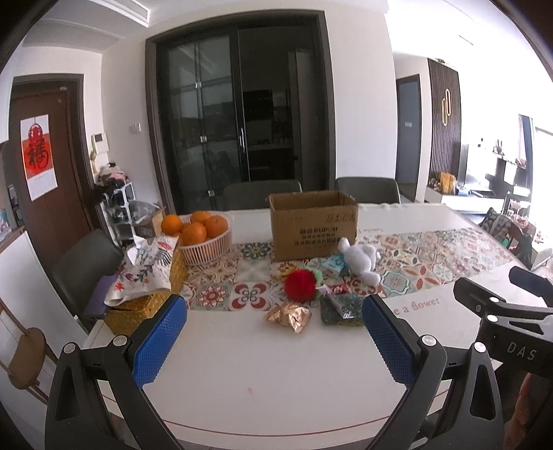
Q: What's the cardboard box located at (312, 225)'s width? Roughly is fine. Use a full sentence.
A: The real width of the cardboard box located at (312, 225) is roughly 233 millimeters.
Q: Figure out whether the cardboard box located at (312, 225) or the white table located at (262, 380) is nearer the camera. Use a full sentence.
A: Out of the white table located at (262, 380) and the cardboard box located at (312, 225), closest to the camera is the white table.
Q: Distance from the cardboard box located at (312, 225) to the white table located at (262, 380)? Roughly is fine. Use a full sentence.
A: Going straight from the white table located at (262, 380) to the cardboard box located at (312, 225) covers 383 millimeters.
